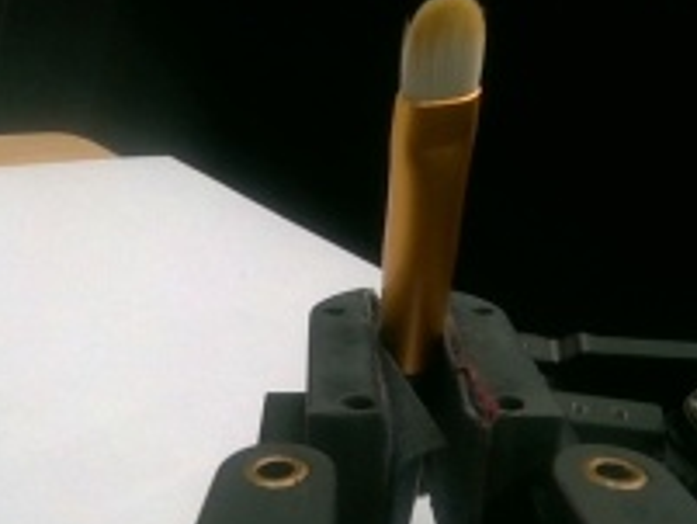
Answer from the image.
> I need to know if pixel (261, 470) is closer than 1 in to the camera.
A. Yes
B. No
B. No
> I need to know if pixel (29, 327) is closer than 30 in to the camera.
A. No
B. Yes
B. Yes
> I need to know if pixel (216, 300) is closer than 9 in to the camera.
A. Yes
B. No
B. No
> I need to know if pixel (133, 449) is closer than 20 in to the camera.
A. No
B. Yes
B. Yes
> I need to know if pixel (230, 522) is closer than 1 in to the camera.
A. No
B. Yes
A. No
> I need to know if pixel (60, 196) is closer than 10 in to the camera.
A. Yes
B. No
B. No
